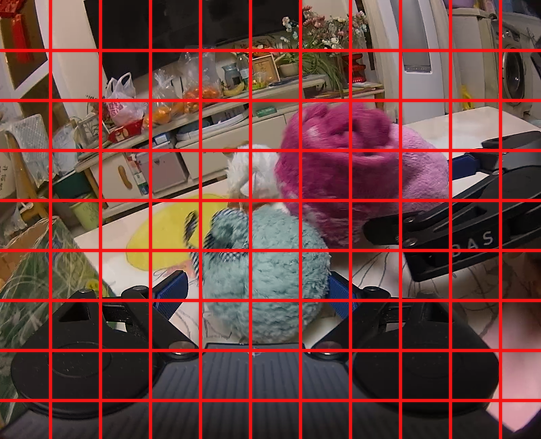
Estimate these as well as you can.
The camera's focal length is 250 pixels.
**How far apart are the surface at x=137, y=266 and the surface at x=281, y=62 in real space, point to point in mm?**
roughly 1337 millimetres

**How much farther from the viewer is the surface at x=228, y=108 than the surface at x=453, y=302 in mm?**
roughly 977 millimetres

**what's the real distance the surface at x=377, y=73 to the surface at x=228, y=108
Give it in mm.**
roughly 826 millimetres

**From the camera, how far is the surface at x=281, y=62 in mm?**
roughly 1202 millimetres

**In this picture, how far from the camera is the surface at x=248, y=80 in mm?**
roughly 1160 millimetres

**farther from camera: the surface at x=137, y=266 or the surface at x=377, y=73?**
the surface at x=377, y=73

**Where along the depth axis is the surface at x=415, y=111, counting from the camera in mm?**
roughly 1173 millimetres

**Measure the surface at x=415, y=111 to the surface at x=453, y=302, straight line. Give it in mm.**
roughly 1447 millimetres

